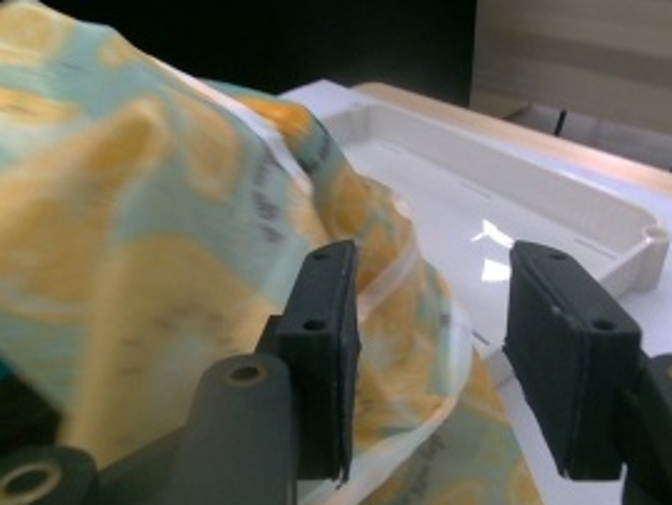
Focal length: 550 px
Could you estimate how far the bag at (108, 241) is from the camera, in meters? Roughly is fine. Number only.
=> 0.11
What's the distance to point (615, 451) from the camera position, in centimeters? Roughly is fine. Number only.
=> 7
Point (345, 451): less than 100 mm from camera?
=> Yes
